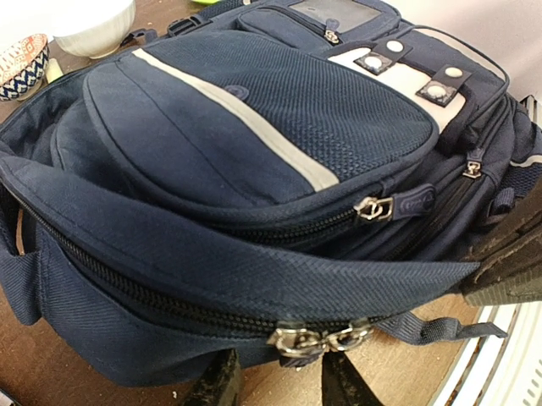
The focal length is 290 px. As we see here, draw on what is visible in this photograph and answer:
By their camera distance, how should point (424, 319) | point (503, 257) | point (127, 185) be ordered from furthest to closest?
point (424, 319)
point (127, 185)
point (503, 257)

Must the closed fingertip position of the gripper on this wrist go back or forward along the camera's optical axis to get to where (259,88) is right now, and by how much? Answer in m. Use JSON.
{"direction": "forward", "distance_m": 0.038}

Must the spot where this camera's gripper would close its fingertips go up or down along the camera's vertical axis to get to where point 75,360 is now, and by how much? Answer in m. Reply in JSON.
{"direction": "down", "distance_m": 0.061}

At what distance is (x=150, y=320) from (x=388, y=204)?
0.091m

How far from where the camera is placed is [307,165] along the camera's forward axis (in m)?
0.096

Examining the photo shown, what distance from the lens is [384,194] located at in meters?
0.099

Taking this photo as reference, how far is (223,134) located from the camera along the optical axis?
105mm

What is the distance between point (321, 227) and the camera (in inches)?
3.65

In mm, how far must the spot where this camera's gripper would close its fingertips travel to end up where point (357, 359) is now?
115

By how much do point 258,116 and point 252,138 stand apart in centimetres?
1.6

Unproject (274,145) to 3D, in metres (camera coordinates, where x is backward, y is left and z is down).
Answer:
(-0.101, 0.001, -0.024)

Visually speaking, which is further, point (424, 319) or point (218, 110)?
point (424, 319)

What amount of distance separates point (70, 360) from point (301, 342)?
199 mm

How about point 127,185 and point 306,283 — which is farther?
point 127,185

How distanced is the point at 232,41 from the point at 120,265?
0.568 feet

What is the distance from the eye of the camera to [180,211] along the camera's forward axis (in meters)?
0.085

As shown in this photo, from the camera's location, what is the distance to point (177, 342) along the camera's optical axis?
0.081 meters

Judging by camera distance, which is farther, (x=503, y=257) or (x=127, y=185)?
(x=127, y=185)

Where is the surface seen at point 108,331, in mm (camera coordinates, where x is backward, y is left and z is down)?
(-82, 60, 43)

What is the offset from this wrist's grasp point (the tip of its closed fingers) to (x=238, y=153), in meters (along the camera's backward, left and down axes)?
(-0.005, 0.015, -0.073)

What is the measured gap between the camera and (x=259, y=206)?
86 mm

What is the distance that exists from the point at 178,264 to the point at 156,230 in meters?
0.011

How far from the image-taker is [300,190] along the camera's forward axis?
8.9 cm

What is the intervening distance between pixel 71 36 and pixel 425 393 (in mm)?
503

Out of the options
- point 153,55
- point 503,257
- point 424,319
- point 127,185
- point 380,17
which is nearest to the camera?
point 503,257

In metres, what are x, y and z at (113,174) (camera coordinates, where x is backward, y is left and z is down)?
(-0.100, 0.065, -0.015)

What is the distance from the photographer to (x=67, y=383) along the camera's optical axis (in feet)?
0.491
